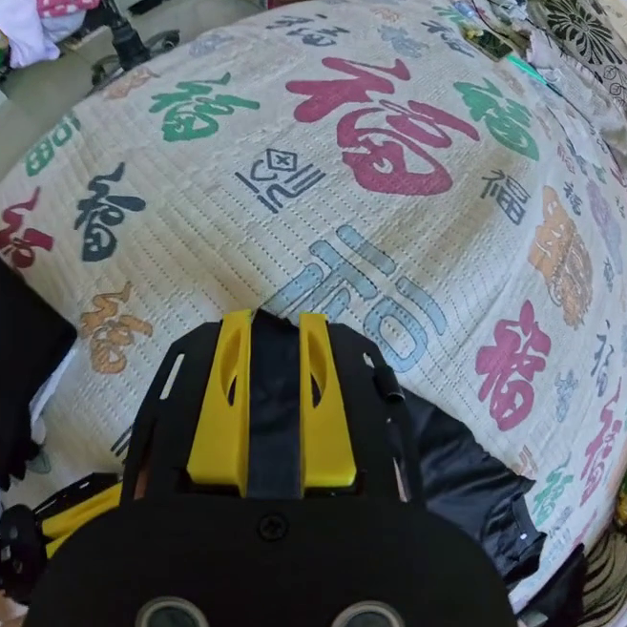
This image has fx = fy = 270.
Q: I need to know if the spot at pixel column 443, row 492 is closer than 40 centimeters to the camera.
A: yes
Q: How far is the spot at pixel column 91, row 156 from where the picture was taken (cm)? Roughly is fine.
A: 18
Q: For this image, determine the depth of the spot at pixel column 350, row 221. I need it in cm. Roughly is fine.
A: 22
